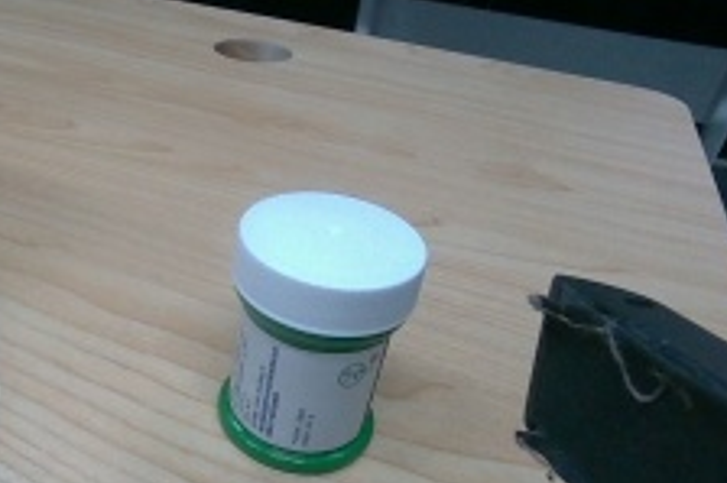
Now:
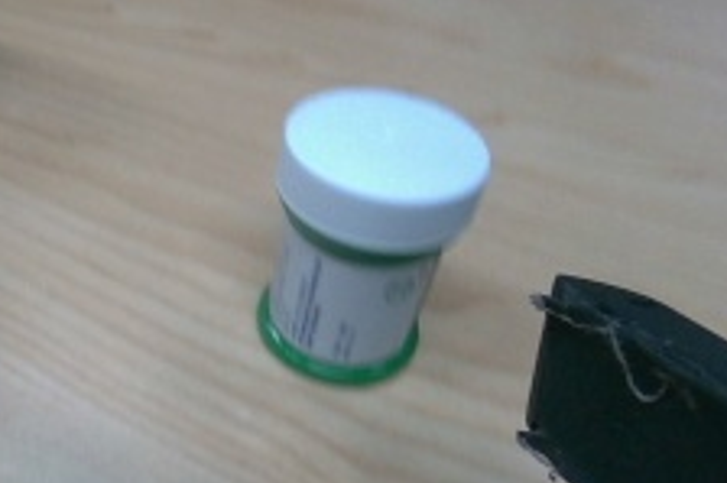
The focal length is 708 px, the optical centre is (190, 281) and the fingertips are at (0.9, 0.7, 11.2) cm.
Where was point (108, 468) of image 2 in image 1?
out of view
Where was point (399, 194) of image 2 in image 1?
[348, 284]
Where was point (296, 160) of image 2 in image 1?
[252, 255]
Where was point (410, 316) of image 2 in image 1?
[364, 399]
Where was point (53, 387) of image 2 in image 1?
[18, 482]
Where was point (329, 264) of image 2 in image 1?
[285, 351]
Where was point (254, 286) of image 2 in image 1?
[214, 380]
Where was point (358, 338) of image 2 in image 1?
[316, 423]
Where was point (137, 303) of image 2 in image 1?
[101, 398]
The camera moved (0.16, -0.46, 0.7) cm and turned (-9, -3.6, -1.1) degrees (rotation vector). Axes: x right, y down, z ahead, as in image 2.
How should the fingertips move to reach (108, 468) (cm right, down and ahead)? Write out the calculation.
Match in image 1: out of view, so can't triangulate
Depth ≈ 14.5 cm
Right of the camera = (x − centre x) × depth / focal length = (108 − 190) × 14.5 / 708 = -1.7 cm
Down from the camera = (y − centre y) × depth / focal length = (468 − 281) × 14.5 / 708 = 3.8 cm
From the fingertips = (right, down, depth) − fingertips = (-1.7, 3.8, 14.5) − (0.9, 0.7, 11.2) = (-2.6, 3.1, 3.3) cm
Would the fingertips close on that exact spot? no
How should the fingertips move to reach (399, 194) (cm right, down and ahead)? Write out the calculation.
Match in image 1: (348, 284)
Lens distortion: small
With the camera's turn undone = (348, 284) rotated by (9, 3.6, 1.1) degrees = (399, 175)
Shift in y = 175 − 194 = -19 px
Pixels from centre = 175 − 281 = -106 px
Depth = (focal length × move down − pixels from centre × move ahead) / shift = (708 × (-0.46) − (-106) × 0.7) / (-19) = (-325.68 − (-74.2)) / (-19) = -251.48 / (-19) = 13.2 cm
Right of the camera = (x − centre x) × depth / focal length = (399 − 190) × 13.2 / 708 = 3.9 cm
Down from the camera = (y − centre y) × depth / focal length = (194 − 281) × 13.2 / 708 = -1.6 cm
From the fingertips = (right, down, depth) − fingertips = (3.9, -1.6, 13.2) − (0.9, 0.7, 11.2) = (3.0, -2.3, 2.0) cm
Would the fingertips close on that exact spot? no
